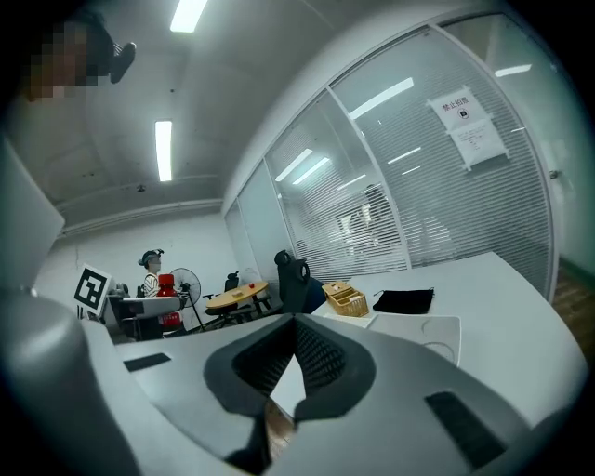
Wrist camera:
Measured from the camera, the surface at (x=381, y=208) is 33.8 inches away.
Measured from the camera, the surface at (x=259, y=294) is 89.0 inches away.
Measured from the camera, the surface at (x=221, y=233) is 115.3 inches away.
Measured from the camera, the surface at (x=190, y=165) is 91.2 inches away.
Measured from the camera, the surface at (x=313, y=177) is 46.6 inches away.
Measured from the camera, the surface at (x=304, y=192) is 50.9 inches away.
